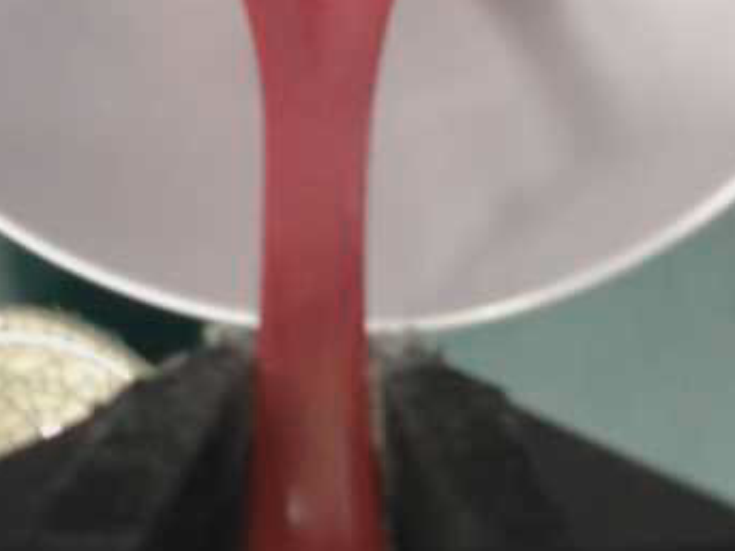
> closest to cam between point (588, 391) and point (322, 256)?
Point (322, 256)
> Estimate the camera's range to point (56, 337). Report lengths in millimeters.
256 mm
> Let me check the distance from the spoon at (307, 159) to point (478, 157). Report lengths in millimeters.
51 mm
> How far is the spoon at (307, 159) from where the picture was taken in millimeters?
160 mm
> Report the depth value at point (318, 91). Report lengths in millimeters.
162 mm
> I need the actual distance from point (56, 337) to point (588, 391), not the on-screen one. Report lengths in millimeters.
106 mm
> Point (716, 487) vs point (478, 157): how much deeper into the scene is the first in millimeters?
85 mm
